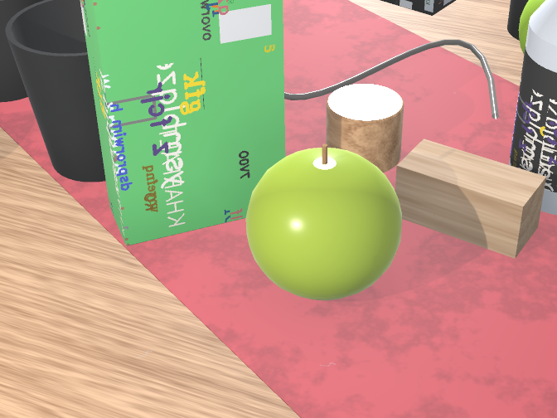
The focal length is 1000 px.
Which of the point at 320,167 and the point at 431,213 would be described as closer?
the point at 320,167

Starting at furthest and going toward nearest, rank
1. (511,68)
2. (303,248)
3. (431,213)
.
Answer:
(511,68)
(431,213)
(303,248)

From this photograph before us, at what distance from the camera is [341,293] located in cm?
48.1

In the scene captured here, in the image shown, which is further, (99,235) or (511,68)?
(511,68)

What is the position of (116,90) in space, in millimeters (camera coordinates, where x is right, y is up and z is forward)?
(-80, 58, 491)

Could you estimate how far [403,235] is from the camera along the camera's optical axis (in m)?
0.549

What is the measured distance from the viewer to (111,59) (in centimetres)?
48.1

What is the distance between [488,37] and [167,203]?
32.8cm

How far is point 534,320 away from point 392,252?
79mm

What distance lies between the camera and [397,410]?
1.457 feet

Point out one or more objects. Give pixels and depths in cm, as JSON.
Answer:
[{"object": "cylinder", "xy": [366, 123], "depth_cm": 57.6}, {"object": "block", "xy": [469, 196], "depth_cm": 52.7}]

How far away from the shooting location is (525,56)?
540mm

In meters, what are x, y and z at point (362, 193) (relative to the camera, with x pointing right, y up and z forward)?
(0.040, 0.007, 0.467)

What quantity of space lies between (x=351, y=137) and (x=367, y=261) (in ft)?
0.433

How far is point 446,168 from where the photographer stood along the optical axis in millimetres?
541

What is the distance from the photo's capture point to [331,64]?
716 millimetres

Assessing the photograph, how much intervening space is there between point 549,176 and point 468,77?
16.5cm

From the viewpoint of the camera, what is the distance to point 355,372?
46.4cm
